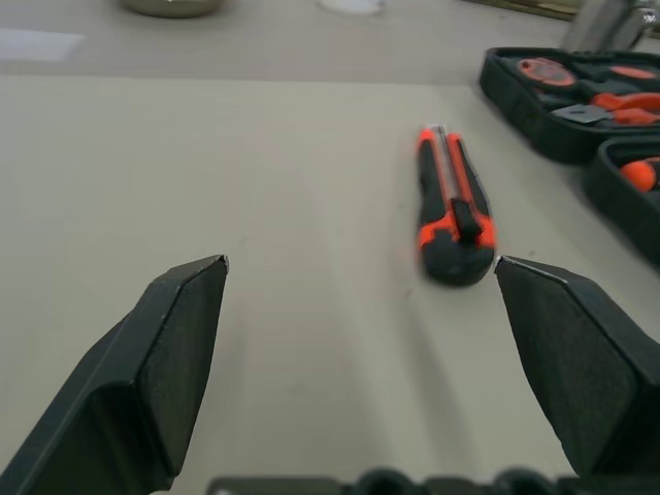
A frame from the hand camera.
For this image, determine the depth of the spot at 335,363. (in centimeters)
15.8 cm.

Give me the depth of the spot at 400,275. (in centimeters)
19.3 cm.

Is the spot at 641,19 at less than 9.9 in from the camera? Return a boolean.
False

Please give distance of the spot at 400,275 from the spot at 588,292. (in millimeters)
120 mm.

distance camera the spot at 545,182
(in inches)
10.4 in.

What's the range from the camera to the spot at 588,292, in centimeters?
7.4 cm.

